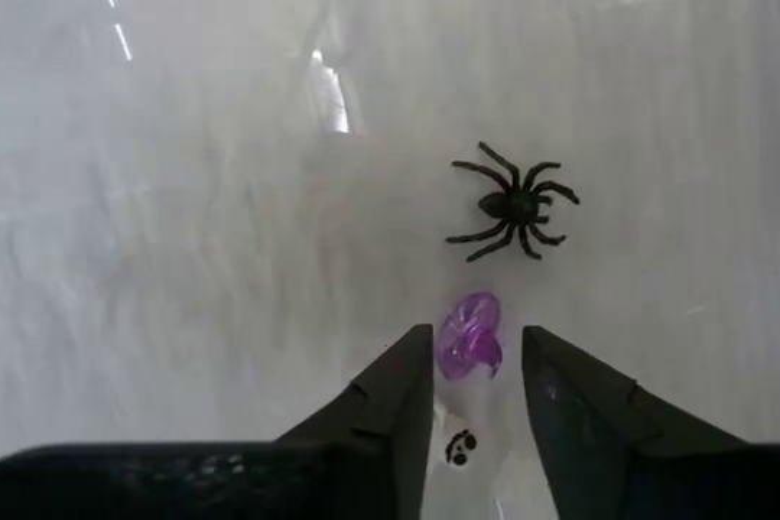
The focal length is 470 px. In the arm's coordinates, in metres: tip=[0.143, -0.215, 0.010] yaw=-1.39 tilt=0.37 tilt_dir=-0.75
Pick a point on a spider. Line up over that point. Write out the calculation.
Spider: pixel (509, 204)
Going straight down, the gripper lands at: (469, 337)
Gap right in the picture ≈ 0.011 m
Gap up in the picture ≈ 0.033 m
Picture right, in the arm's axes = (cos(yaw), sin(yaw)) = (cos(-1.39), sin(-1.39)) = (0.180, -0.984)
Picture up, in the arm's axes = (-sin(yaw), cos(yaw)) = (0.984, 0.180)
Move = gap right · picture right + gap up · picture up = 0.011 · (0.180, -0.984) + 0.033 · (0.984, 0.180) = (0.034, -0.005) m
Target = tip + move = (0.143, -0.215) + (0.034, -0.005) = (0.177, -0.220) m
Length of the move = √(0.034² + (-0.005)²) = 0.034 m
Lined up before moving (within 0.02 m)? 0.034 ≥ 0.02, so no
